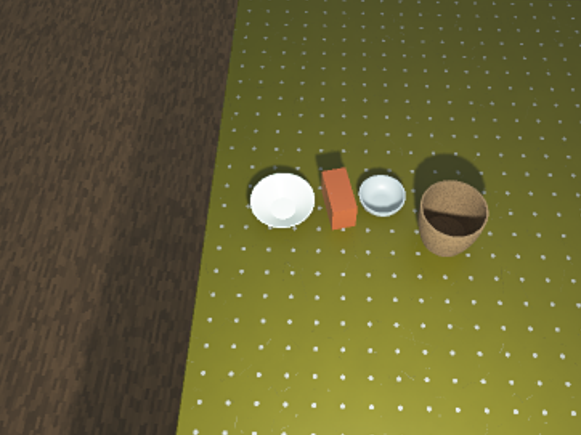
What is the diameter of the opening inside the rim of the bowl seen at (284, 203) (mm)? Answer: 107
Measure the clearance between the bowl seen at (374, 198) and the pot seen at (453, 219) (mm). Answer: 35
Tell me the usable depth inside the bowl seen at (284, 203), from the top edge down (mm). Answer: 28
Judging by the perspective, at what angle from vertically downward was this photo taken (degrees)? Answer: 30
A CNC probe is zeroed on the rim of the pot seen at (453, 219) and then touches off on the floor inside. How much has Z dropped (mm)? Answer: 87
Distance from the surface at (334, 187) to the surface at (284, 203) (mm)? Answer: 103
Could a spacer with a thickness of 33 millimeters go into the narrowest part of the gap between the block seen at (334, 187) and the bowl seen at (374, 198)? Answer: no
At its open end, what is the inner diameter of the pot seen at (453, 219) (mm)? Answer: 101
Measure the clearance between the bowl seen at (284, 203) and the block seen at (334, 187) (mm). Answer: 19
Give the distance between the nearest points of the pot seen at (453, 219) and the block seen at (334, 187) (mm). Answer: 99
